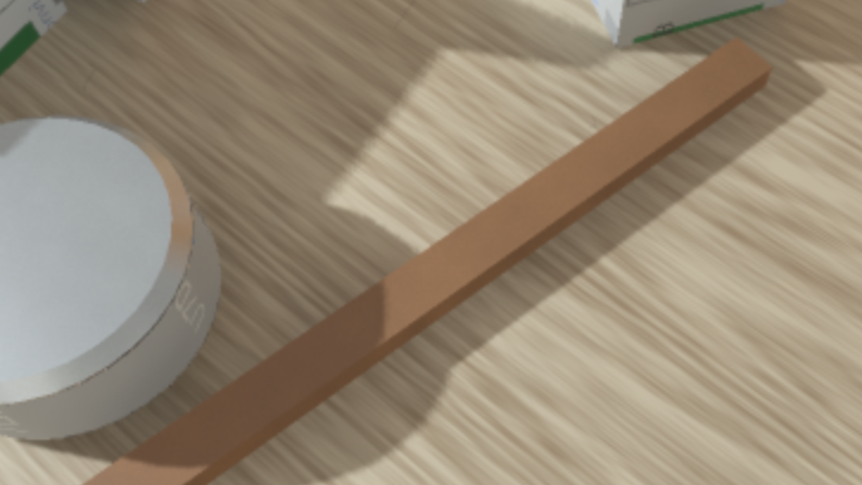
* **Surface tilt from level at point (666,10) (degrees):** 90
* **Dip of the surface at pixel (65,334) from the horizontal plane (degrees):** 0
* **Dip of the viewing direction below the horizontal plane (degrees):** 59
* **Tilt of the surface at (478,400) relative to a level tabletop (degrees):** 0
